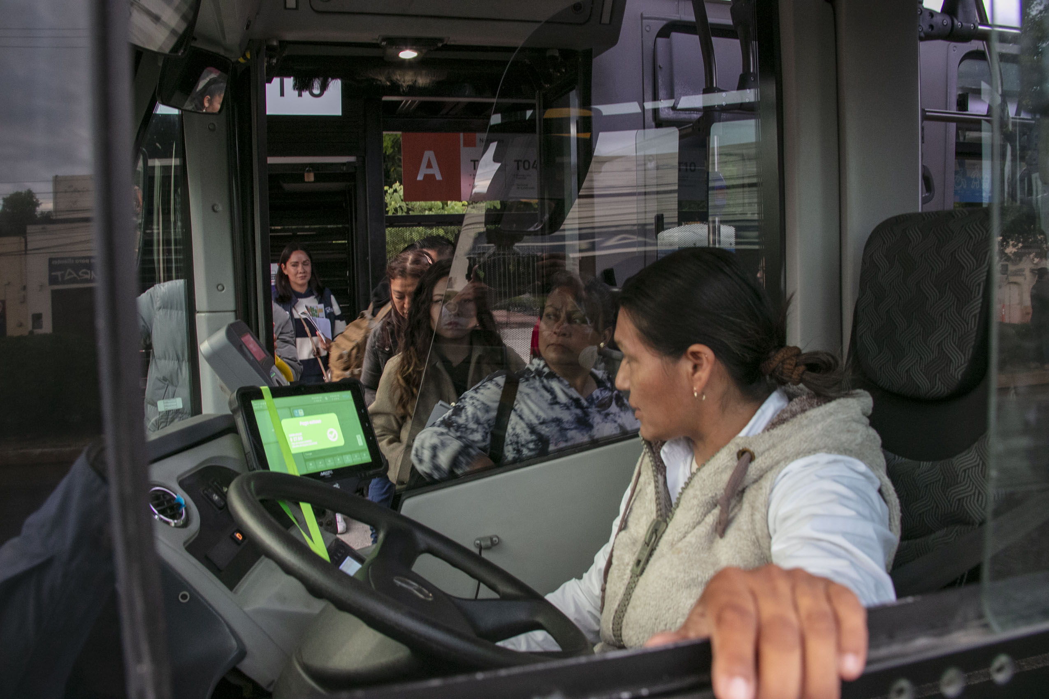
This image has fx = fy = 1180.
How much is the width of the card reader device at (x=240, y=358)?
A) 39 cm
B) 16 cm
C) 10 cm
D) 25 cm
C
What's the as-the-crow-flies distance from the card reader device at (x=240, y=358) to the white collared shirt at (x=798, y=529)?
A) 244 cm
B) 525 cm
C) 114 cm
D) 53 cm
C
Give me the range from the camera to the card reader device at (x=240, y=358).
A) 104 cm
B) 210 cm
B
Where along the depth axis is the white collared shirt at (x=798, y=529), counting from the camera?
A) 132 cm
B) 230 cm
A
